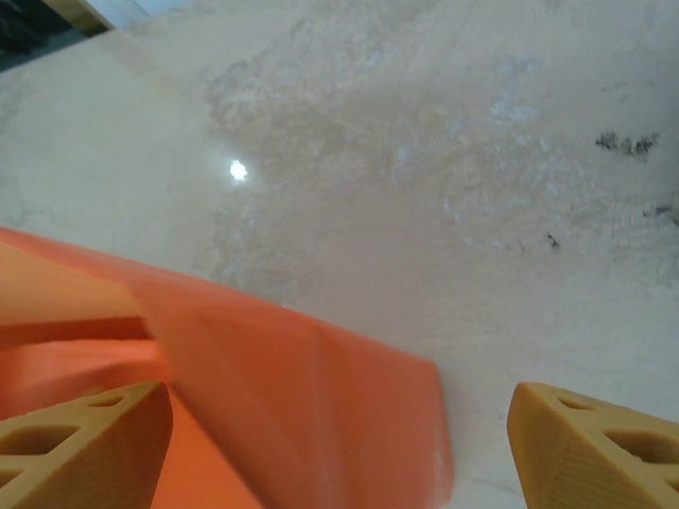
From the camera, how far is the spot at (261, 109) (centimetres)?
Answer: 37.9 centimetres
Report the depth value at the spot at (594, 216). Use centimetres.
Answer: 24.4 centimetres
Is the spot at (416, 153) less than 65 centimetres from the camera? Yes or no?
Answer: yes
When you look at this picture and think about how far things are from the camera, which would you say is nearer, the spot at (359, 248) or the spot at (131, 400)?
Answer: the spot at (131, 400)
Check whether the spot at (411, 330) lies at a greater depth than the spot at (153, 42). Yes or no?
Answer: no
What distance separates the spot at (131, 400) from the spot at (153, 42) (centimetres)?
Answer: 51.6 centimetres
